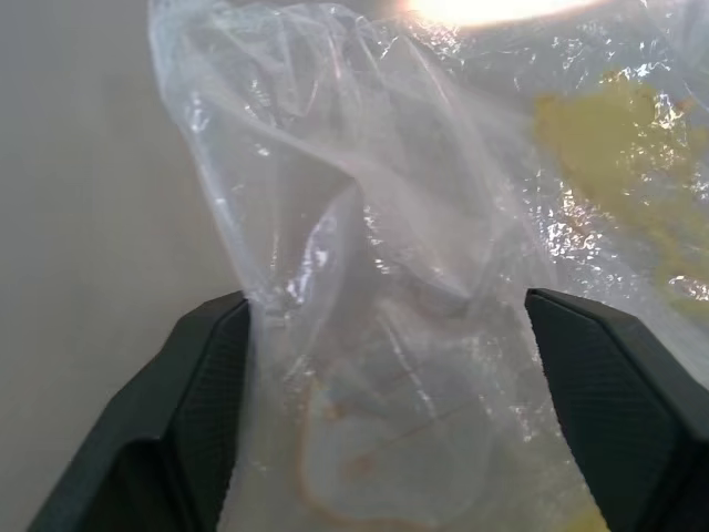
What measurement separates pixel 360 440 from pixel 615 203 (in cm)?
11.8

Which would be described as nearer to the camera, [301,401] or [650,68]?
[301,401]

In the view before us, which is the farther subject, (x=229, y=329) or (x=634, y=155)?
(x=634, y=155)

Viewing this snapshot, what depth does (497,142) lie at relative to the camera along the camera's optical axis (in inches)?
5.49

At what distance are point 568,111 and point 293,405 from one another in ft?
0.465

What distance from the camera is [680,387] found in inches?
2.42

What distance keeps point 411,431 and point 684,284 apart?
111mm

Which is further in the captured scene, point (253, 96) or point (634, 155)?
point (634, 155)

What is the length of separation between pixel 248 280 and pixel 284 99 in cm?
5.0

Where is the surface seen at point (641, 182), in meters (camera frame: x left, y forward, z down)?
(-0.103, 0.153, -0.032)

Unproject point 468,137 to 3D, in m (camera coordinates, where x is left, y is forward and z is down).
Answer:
(-0.035, 0.134, -0.041)

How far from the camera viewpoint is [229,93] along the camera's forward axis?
105 millimetres

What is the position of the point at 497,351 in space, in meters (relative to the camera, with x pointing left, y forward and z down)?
(-0.035, 0.106, 0.020)

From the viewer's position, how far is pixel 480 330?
107 millimetres

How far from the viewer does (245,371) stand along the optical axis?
0.085 m

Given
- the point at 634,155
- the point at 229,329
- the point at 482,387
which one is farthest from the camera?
the point at 634,155

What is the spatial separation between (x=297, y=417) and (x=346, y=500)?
19 millimetres

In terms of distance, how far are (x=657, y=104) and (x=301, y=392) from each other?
176 millimetres

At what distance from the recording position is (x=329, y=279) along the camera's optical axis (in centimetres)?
9.8

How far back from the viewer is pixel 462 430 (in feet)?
0.323

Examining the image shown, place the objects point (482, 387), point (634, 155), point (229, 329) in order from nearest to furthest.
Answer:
point (229, 329)
point (482, 387)
point (634, 155)

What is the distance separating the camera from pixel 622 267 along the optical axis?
13.5 cm

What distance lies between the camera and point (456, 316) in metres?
0.107
